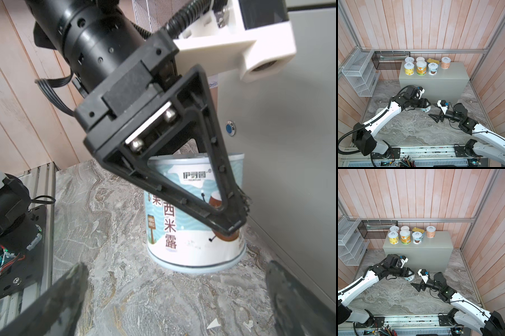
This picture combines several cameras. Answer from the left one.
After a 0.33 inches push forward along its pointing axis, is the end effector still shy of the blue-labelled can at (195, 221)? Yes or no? yes
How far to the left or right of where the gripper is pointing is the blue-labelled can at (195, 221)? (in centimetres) right by 1.3 centimetres
